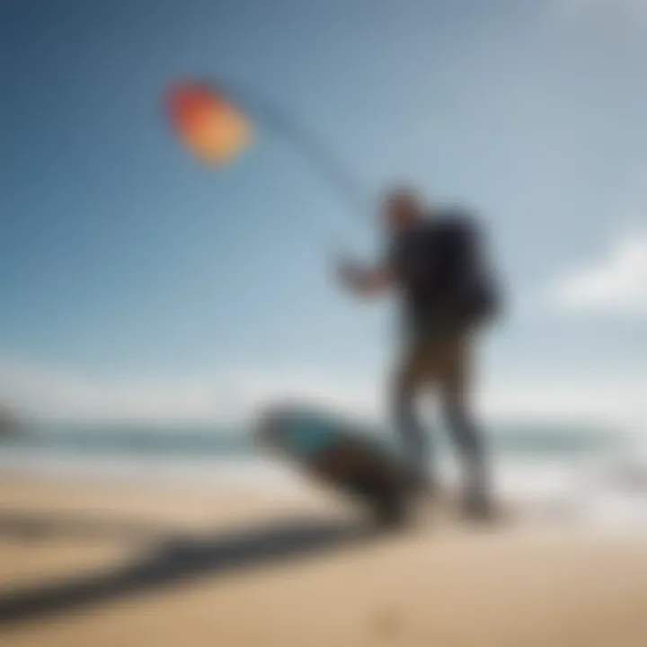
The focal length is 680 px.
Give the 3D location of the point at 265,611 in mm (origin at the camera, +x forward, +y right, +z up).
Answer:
(1828, -156, -775)

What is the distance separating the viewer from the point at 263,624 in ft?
5.71

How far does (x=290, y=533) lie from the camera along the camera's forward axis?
2973mm

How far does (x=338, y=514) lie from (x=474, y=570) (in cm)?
121

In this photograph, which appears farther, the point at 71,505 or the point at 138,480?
the point at 138,480

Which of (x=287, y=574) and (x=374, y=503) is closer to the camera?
(x=287, y=574)

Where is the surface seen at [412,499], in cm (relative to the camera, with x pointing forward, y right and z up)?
(315, 42, -82)

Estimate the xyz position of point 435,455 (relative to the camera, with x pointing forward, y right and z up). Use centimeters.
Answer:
(388, 64, -75)

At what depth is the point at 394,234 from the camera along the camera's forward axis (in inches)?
129

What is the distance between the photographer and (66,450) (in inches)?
374

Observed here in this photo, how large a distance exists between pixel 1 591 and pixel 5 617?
0.23 meters

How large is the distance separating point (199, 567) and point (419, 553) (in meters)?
0.78

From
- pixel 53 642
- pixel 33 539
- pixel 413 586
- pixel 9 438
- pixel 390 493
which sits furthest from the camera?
pixel 9 438

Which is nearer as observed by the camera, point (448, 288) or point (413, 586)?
point (413, 586)

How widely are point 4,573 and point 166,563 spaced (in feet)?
1.72

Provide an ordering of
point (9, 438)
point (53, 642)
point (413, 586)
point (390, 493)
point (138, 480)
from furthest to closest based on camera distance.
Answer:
point (9, 438), point (138, 480), point (390, 493), point (413, 586), point (53, 642)

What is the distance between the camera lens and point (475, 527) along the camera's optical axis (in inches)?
117

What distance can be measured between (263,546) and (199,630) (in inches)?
39.9

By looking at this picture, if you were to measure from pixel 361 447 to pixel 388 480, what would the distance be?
7.9 inches

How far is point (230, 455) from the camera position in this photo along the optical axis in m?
9.22

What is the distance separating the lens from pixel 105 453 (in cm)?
884

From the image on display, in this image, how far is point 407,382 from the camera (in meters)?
3.50

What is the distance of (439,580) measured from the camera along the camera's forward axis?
2.09 meters
